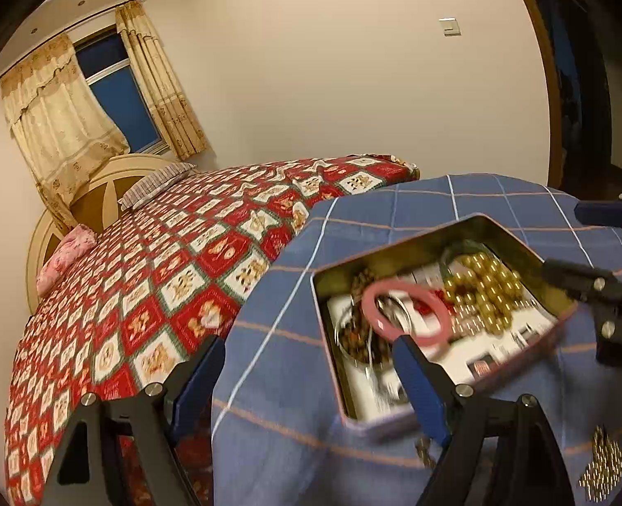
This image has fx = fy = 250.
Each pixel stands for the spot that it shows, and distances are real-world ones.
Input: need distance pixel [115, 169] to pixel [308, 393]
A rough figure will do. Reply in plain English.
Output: The real-world distance between pixel [115, 169] and pixel [308, 393] is approximately 2.2m.
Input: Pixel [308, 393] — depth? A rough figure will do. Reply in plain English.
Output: The distance from the camera to pixel [308, 393] is 0.2m.
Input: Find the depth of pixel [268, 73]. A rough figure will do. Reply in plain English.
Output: In camera coordinates, pixel [268, 73] has a depth of 1.6m.
